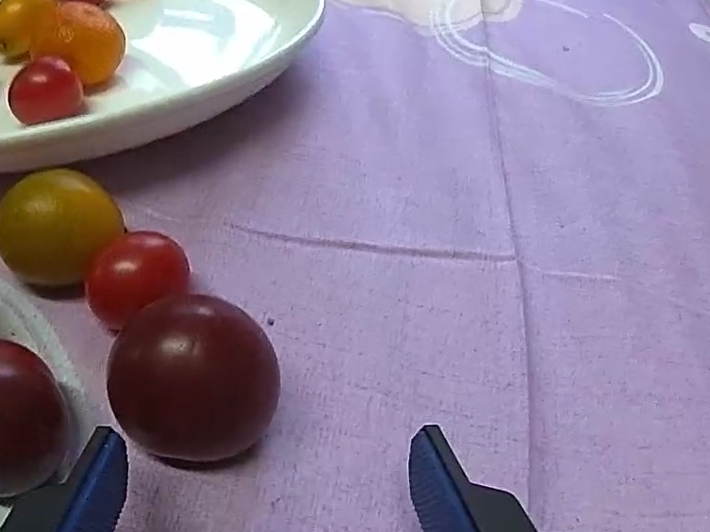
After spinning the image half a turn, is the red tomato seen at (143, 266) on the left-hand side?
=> no
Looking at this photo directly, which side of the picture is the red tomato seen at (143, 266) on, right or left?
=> left
